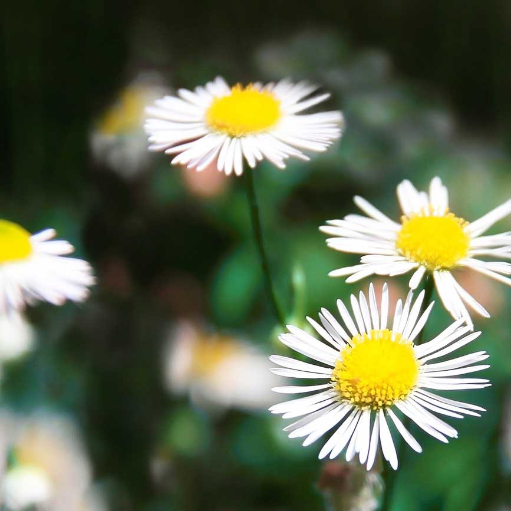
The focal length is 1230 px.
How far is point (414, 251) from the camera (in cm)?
11.1
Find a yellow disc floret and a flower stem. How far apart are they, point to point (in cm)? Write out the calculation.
Yellow disc floret: pixel (376, 369), depth ≈ 10.2 cm
Flower stem: pixel (261, 244), depth ≈ 11.3 cm
Gap across the image ≈ 1.4 cm
Depth gap = 11.3 - 10.2 = 1.1 cm
Straight-line distance = √(gap across the image² + depth gap²) = √(1.4² + 1.1²) = 1.8 cm
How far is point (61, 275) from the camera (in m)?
0.111
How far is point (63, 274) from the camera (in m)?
0.111
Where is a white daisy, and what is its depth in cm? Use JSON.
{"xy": [376, 378], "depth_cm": 10.2}
